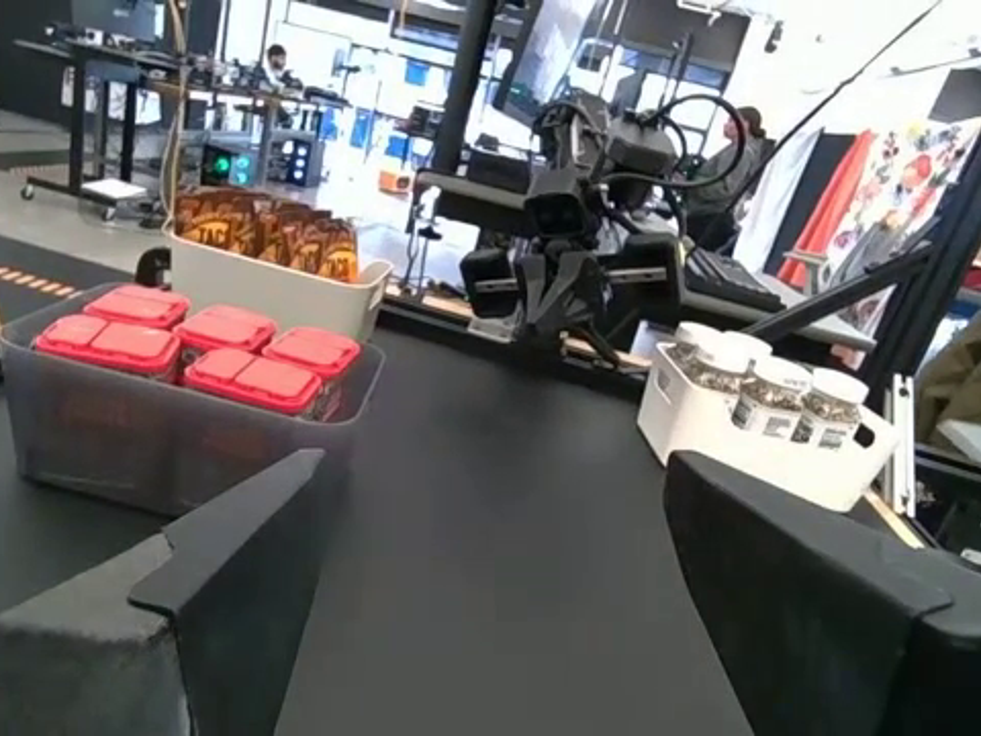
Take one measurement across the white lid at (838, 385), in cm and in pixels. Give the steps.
True span ≈ 5.1 cm
Opposite edges: (813, 377), (867, 395)
Apparent span = √((867 − 813)² + (395 − 377)²) = 57 px
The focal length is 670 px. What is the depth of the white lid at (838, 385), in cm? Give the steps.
Depth = focal length × true span ÷ apparent span = 670 × 5.1 ÷ 57 = 59.9 cm
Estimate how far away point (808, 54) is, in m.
4.293
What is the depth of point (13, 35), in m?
5.105
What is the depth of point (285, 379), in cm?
36.4
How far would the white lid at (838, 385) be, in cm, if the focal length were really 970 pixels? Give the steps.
Depth = focal length × true span ÷ apparent span = 970 × 5.1 ÷ 57 = 86.8 cm
